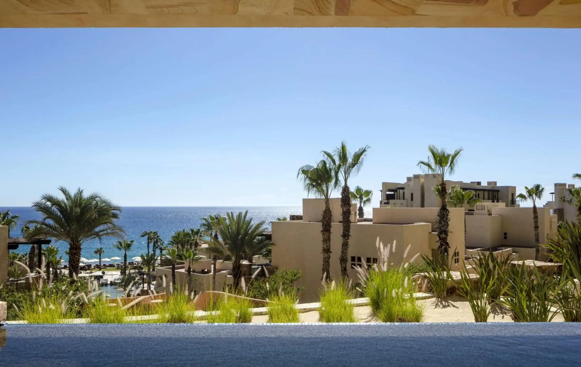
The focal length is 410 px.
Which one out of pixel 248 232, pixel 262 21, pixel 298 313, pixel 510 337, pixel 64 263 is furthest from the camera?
pixel 64 263

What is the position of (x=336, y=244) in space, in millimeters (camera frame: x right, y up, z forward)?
(2185, -2909, 19413)

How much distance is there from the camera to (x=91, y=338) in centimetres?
337

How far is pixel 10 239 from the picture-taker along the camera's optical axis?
16.0 metres

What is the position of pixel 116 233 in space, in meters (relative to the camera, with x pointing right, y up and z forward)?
(-7.37, -2.15, 17.28)

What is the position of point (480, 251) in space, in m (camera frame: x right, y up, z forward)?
(2.72, -0.98, 5.86)

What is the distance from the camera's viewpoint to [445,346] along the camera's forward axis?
313cm

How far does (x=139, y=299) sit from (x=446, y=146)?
1545 cm

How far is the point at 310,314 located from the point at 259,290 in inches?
262

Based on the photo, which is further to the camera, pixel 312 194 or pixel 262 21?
pixel 312 194

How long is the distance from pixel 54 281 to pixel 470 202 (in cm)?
3094

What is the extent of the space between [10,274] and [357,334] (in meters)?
24.0

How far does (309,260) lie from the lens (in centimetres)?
1993

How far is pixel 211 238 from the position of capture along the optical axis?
20082 millimetres

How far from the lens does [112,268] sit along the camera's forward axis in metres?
56.7

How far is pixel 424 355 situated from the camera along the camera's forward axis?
116 inches

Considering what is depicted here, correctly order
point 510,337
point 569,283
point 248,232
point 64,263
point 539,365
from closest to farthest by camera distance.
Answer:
point 539,365 < point 510,337 < point 569,283 < point 248,232 < point 64,263

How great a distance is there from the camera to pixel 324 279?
6.06 metres

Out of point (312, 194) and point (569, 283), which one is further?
point (312, 194)

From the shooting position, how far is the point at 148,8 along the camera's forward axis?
11.9ft

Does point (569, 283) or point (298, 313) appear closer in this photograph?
point (298, 313)

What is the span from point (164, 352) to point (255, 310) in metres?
2.29

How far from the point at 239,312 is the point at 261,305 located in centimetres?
247
